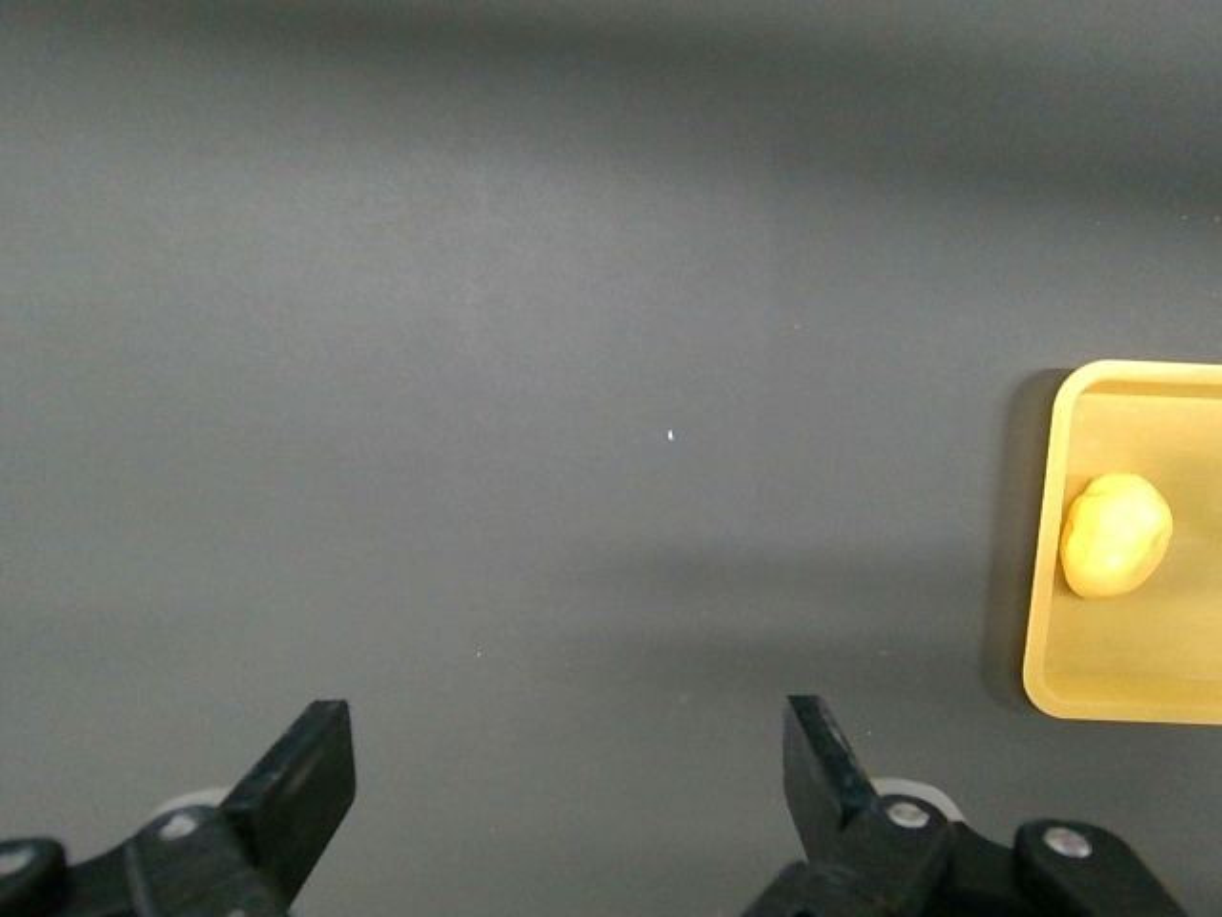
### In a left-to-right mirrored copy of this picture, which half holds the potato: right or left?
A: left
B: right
A: left

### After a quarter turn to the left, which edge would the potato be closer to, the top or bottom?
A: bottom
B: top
B: top

